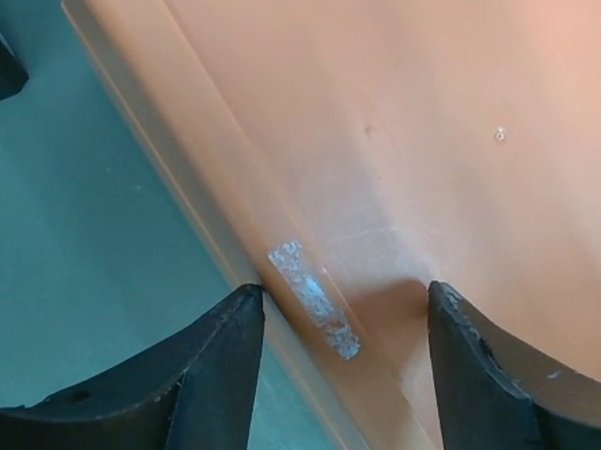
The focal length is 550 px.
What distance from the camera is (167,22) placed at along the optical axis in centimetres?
12.7

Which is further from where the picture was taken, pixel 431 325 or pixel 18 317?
pixel 18 317

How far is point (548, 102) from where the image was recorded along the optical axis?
15.9 centimetres

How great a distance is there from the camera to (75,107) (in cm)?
26.6

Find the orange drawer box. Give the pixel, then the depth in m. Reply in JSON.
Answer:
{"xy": [444, 100], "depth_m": 0.150}

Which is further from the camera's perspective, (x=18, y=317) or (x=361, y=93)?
(x=18, y=317)

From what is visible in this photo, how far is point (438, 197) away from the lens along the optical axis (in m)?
0.148

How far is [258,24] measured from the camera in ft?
0.447

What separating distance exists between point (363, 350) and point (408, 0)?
96 millimetres

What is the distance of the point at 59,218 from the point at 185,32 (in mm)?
163

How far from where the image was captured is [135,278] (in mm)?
270

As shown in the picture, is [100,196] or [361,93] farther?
[100,196]

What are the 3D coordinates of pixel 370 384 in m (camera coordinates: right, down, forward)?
(0.018, 0.041, 0.139)

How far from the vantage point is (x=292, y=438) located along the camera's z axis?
285 millimetres

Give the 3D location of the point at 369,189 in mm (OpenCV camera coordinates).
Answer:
(18, -9, 142)

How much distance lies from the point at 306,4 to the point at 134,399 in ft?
0.349

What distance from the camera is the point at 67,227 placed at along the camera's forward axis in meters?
0.263

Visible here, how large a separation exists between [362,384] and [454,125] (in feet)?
0.247
